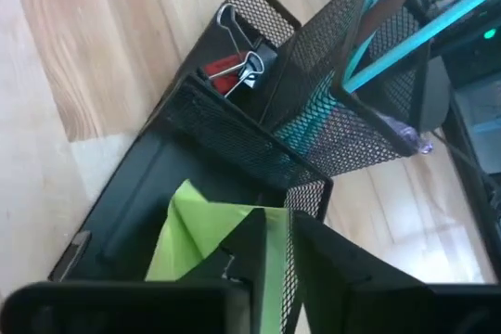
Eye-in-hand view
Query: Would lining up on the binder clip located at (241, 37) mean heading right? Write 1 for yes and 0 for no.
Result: 0
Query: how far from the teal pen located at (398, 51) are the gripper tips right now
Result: ~11.4 cm
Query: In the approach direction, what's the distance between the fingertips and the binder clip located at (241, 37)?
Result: ~14.9 cm
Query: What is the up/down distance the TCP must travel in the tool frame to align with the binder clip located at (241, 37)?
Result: 7.0 cm up
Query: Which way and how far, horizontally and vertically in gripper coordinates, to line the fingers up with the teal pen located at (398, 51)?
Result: 6.6 cm right, 5.9 cm up
